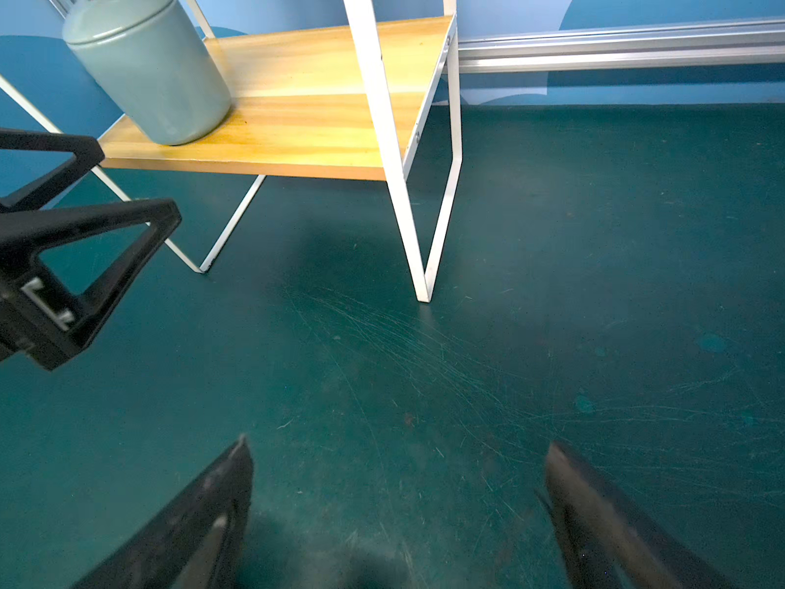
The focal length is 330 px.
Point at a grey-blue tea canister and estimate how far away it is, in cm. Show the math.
Position in the image: (135, 43)
Edge pixels: (108, 94), (193, 27)
Apparent size = √((193 − 108)² + (94 − 27)²) = 108 px
True size ≈ 7.4 cm
Distance from the camera = focal length × true size ÷ apparent size = 330 × 7.4 ÷ 108 = 22.6 cm
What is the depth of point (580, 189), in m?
0.382
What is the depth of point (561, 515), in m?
0.088
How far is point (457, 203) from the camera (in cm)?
40.6
